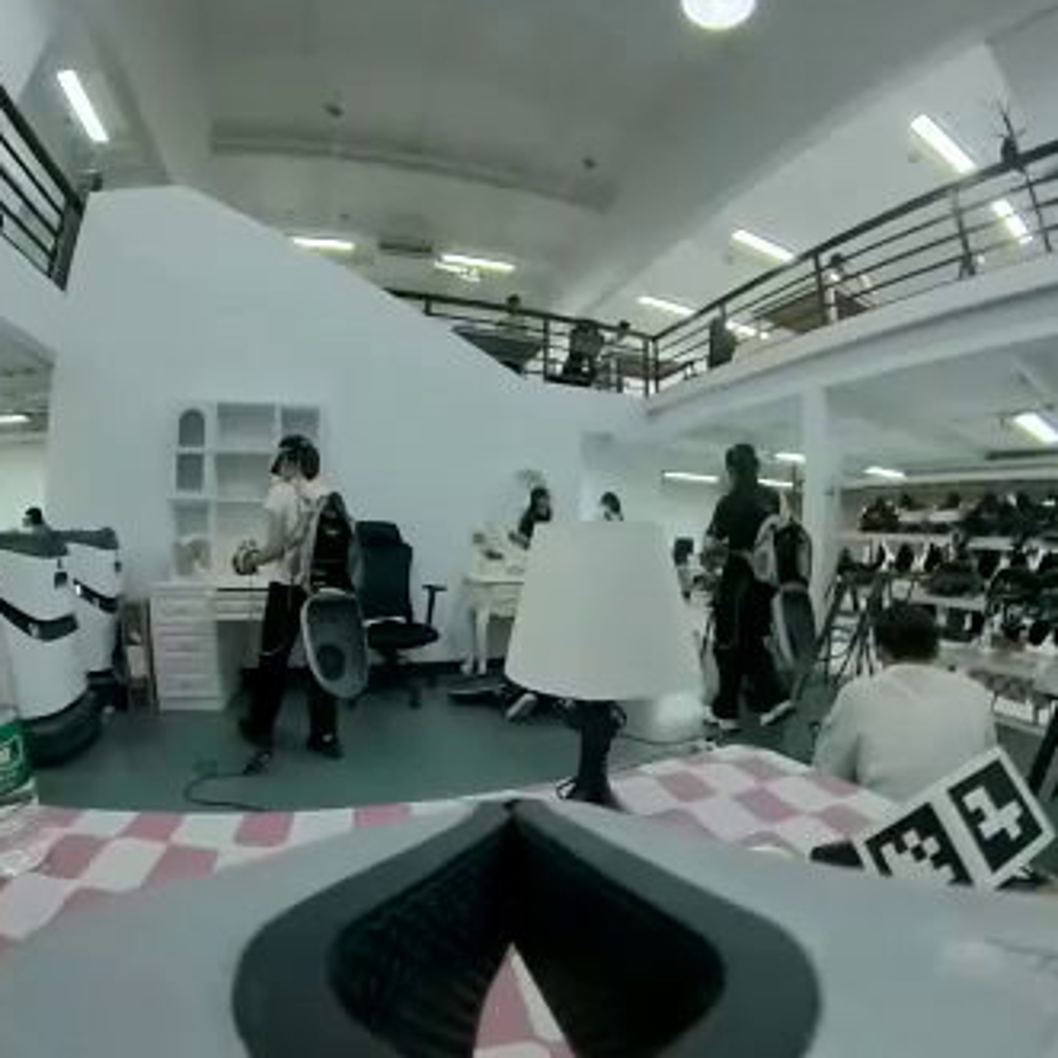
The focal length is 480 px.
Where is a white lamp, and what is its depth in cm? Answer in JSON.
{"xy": [599, 637], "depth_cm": 44.9}
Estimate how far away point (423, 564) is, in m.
3.419
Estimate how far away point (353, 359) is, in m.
3.151
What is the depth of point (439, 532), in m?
3.465
